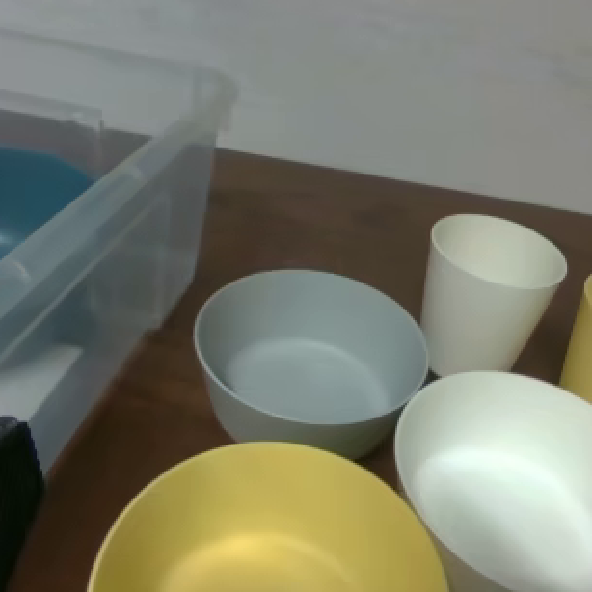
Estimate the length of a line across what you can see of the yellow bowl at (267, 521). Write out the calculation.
Actual size ≈ 10.8 cm
Edges: (118, 519), (417, 519)
Size in pixels = 417 - 118 = 299 px
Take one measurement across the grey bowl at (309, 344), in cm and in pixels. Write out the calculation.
Actual size ≈ 11.9 cm
Edges: (194, 343), (423, 378)
Size in pixels = sqrt((423 - 194)^2 + (378 - 343)^2) = 232 px
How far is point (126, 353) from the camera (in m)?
0.333
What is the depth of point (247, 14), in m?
0.556
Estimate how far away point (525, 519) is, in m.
0.297
